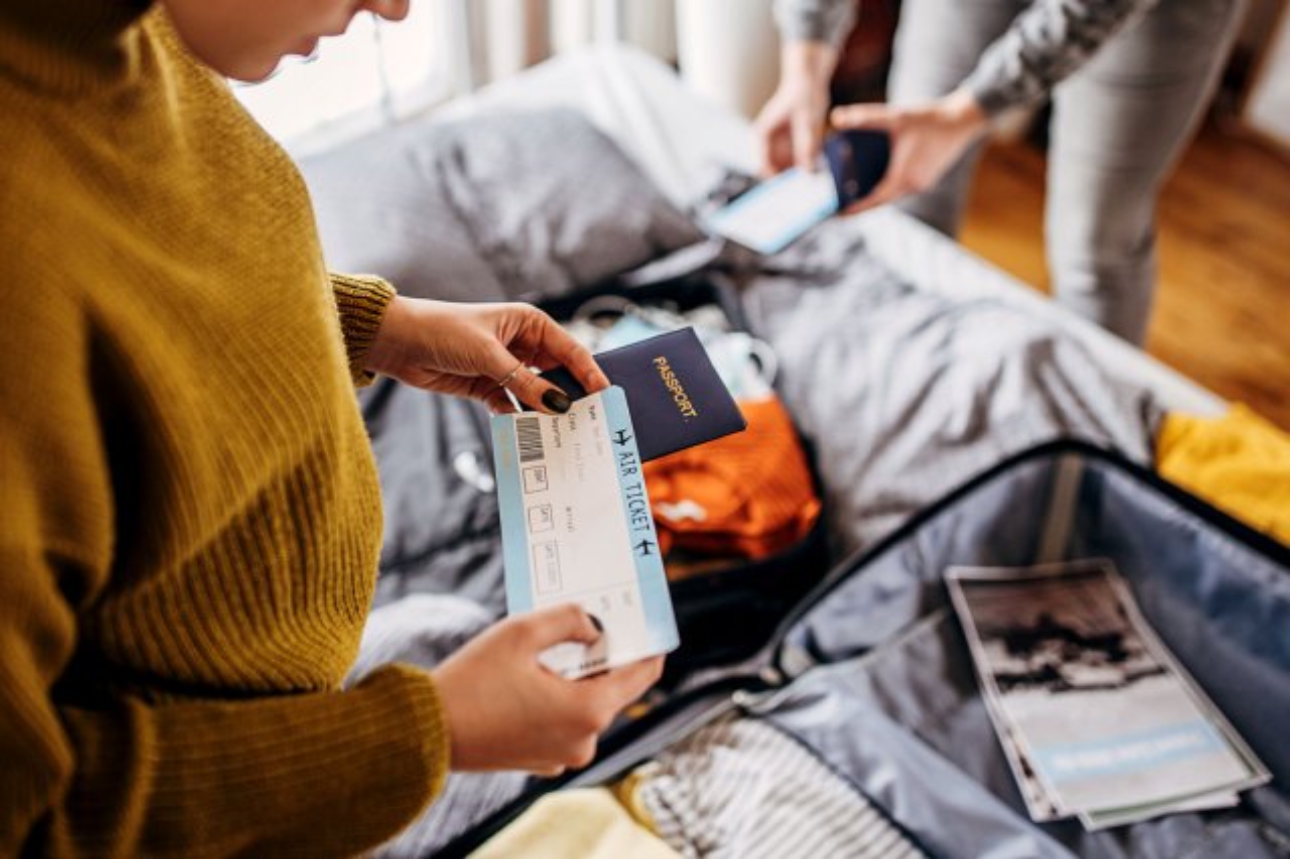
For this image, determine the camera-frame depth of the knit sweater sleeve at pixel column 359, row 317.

40.0 inches

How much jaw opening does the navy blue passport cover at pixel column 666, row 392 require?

3.5 inches

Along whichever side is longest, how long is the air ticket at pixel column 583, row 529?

6.3 inches

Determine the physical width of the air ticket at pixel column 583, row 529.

3.7 inches

